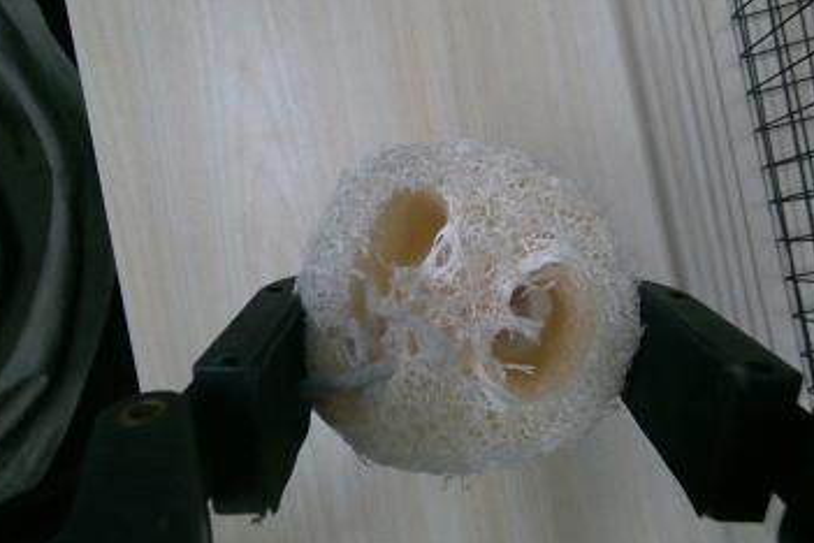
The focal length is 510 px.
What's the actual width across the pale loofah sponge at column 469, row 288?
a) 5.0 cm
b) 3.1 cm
a)
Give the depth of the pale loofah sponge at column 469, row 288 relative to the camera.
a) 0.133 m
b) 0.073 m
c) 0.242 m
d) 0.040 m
b)
